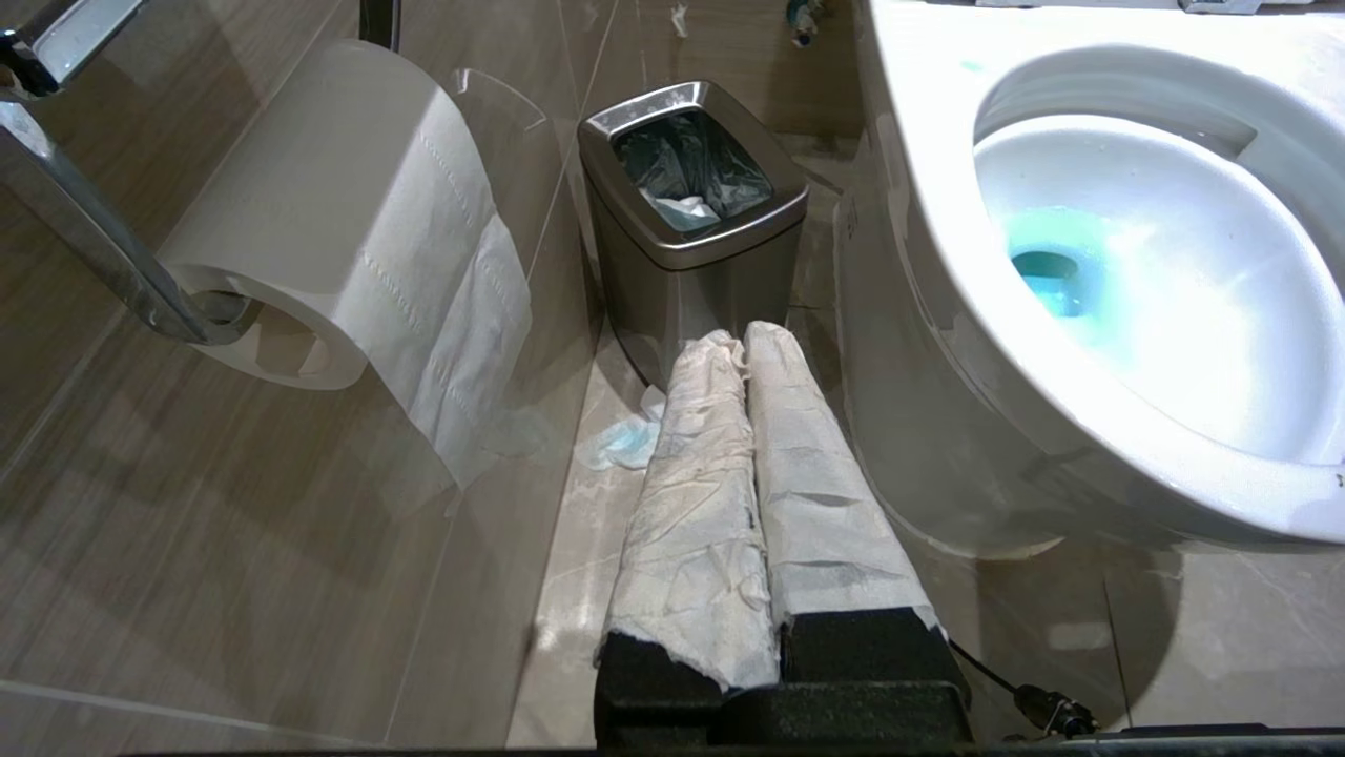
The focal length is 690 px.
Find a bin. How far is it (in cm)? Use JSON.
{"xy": [698, 280], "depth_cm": 66.2}
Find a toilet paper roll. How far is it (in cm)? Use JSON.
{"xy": [343, 227], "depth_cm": 20.5}
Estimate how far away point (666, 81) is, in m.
1.108
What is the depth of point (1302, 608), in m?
0.720
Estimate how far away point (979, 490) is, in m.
0.594
